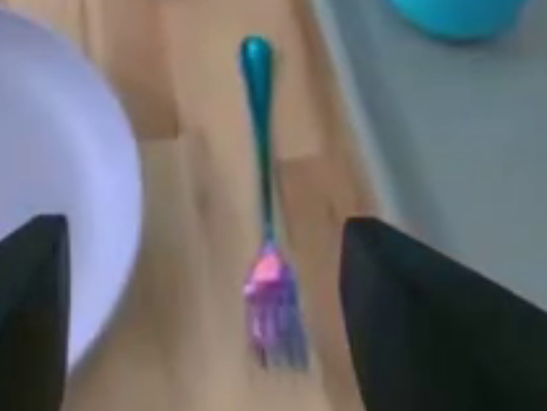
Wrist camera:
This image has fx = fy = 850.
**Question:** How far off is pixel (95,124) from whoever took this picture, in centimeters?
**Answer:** 42.7 centimeters.

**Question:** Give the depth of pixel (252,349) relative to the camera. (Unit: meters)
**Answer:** 0.405 meters.

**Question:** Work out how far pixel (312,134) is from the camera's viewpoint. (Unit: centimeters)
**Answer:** 47.2 centimeters.

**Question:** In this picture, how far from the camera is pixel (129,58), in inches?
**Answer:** 18.7 inches.

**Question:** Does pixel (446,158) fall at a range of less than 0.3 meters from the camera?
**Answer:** Nope.

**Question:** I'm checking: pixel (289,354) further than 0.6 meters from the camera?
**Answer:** Nope.

